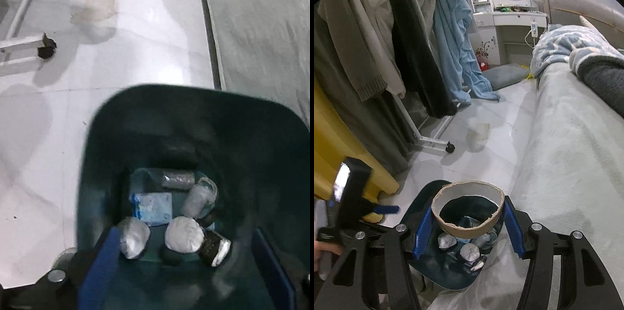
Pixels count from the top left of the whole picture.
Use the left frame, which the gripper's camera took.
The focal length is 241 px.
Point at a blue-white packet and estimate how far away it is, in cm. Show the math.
Position in the image: (152, 207)
Edge pixels: (133, 210), (172, 208)
Apparent span = sqrt((172 - 133)^2 + (210 - 208)^2) = 39 px
Actual span ≈ 7.3 cm
Depth = focal length * actual span / apparent span = 241 * 7.3 / 39 = 45.1 cm
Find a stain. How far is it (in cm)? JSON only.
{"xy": [95, 6], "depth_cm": 52.7}
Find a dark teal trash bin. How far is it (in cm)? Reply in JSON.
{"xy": [284, 150], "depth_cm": 26.8}
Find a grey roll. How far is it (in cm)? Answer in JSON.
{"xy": [177, 180], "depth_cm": 45.9}
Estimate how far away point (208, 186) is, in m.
0.467
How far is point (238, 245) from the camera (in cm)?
39.1
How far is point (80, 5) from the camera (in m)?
0.517
